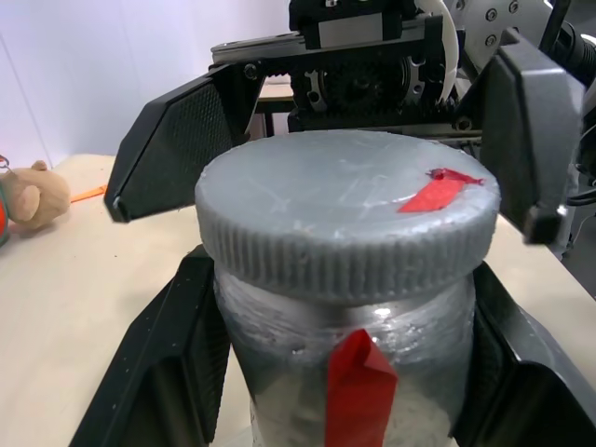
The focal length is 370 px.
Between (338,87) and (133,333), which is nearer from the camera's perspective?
(133,333)

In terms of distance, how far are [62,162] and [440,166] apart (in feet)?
2.494

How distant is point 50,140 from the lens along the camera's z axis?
63.4 centimetres

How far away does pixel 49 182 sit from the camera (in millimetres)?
409

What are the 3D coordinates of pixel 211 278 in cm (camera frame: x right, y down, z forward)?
(-1.7, 1.1, 7.3)

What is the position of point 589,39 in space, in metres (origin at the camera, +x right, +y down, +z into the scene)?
(0.162, -0.103, 0.201)

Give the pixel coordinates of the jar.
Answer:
[345,364]

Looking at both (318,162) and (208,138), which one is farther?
(208,138)

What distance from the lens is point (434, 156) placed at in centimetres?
6.8

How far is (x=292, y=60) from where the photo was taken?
0.375ft

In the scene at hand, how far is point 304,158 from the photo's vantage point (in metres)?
0.070

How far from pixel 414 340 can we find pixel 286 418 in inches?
1.10

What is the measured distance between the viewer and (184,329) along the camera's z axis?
6.3 cm

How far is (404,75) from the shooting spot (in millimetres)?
115

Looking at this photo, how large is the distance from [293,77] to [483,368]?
0.325 feet

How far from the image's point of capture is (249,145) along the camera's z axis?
75 millimetres

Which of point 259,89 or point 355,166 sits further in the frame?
point 259,89
